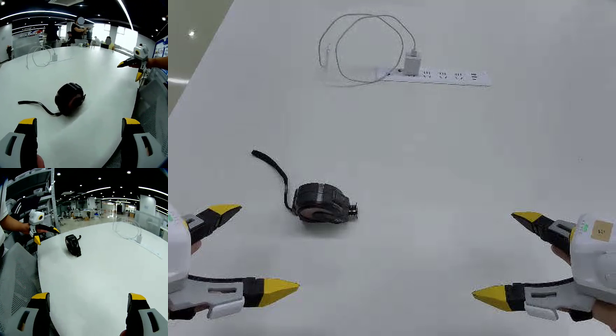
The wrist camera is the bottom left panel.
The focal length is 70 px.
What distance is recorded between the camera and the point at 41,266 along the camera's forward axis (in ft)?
0.988

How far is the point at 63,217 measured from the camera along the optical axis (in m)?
4.848

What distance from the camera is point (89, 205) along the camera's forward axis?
4923mm

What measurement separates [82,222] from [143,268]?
3.730 metres

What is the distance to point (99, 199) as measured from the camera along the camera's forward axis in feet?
15.559

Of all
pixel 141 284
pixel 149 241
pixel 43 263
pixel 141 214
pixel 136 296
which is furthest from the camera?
pixel 141 214

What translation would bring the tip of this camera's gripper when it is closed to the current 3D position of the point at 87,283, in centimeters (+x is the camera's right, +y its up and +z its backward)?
(-0.3, -2.9, -9.7)

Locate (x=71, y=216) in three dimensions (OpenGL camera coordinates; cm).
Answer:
(-92.2, 253.8, -488.2)

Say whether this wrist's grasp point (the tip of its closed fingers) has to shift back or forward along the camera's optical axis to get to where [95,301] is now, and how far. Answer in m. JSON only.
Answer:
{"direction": "forward", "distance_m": 0.045}

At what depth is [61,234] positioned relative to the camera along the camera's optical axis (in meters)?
0.598

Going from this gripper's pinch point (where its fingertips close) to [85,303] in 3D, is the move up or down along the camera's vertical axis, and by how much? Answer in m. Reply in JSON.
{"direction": "down", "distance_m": 0.066}

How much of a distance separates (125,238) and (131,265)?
0.278m

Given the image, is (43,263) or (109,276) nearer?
(109,276)

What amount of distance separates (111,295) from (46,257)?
1.107ft

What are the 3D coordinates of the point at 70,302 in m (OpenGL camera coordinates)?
(-0.041, -0.138, -0.168)

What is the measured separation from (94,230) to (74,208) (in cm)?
550.7

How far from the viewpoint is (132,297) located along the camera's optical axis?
7.6cm

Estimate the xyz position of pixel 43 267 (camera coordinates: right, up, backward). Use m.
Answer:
(-0.186, -0.065, -0.295)

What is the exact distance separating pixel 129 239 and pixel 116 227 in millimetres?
287

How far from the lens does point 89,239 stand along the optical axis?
1.519 feet

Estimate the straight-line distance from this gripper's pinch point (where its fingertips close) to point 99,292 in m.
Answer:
0.087

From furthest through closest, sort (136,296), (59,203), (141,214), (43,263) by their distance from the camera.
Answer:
(59,203), (141,214), (43,263), (136,296)

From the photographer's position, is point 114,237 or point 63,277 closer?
point 63,277

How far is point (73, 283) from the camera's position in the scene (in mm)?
223

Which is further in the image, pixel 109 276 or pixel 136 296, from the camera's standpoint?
pixel 109 276

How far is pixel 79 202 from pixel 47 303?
20.958ft

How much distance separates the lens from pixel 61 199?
4.562 meters
